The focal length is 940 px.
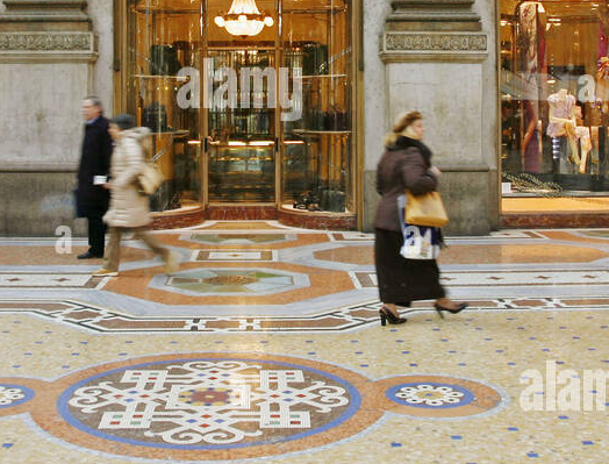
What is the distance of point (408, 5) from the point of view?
43.3 feet

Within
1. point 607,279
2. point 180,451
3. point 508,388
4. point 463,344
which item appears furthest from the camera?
point 607,279

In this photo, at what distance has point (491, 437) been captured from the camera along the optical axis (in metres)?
5.03

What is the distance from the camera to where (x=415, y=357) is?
6674 mm

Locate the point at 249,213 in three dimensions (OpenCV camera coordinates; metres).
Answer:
(-0.91, -0.31, 15.24)

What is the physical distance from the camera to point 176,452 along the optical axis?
15.4 feet

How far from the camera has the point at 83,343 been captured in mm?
6982

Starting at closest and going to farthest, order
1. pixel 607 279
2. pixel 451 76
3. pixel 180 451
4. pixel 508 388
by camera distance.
1. pixel 180 451
2. pixel 508 388
3. pixel 607 279
4. pixel 451 76

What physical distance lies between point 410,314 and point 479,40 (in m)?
6.21

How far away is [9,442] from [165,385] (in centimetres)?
127

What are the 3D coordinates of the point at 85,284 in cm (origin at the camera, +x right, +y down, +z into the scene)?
(-223, 53, 950)

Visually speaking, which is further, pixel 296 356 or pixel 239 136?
pixel 239 136

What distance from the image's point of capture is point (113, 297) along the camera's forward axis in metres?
8.80

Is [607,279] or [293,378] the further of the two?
[607,279]

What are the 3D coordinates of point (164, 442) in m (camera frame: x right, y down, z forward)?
(-0.72, 1.06, 4.86)

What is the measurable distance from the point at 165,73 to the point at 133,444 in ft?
34.1

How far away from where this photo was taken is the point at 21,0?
42.0 ft

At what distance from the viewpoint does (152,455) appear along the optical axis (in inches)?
184

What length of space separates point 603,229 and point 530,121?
76.4 inches

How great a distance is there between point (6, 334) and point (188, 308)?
5.51 feet

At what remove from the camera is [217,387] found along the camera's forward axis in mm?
5861

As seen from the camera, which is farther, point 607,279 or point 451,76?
point 451,76

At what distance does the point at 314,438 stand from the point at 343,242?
8076mm
